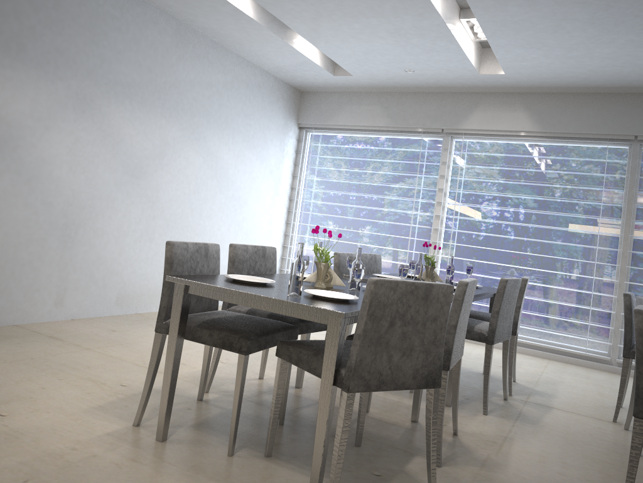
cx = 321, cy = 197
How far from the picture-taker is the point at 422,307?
1.93 m

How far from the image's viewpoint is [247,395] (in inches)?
113

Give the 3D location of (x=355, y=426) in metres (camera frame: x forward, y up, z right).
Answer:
(2.61, -1.07, 0.16)

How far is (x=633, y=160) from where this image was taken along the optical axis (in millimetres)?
5054

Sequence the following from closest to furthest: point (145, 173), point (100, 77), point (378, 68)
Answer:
point (100, 77), point (145, 173), point (378, 68)

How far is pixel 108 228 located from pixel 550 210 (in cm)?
403

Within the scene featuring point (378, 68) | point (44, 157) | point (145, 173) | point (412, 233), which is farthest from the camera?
point (412, 233)

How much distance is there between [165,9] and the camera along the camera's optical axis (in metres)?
4.52

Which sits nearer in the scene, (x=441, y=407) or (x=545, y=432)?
(x=441, y=407)

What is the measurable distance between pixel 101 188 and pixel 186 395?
2.05 meters

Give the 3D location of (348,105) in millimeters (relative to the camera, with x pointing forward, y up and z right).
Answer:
(6345, 1047, 312)

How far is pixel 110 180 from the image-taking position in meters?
4.27

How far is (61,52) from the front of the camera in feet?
12.4

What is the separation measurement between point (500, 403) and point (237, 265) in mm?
1826

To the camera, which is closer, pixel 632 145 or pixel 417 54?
pixel 417 54

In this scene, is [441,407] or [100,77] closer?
[441,407]

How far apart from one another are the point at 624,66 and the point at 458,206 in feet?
6.72

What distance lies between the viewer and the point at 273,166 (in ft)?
20.6

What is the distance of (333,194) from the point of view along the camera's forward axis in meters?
6.49

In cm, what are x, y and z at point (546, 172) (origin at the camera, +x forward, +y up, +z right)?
(545, 25, 221)

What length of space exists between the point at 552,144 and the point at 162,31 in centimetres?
379

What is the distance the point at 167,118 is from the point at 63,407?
9.39 ft

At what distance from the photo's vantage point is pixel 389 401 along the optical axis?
10.1ft
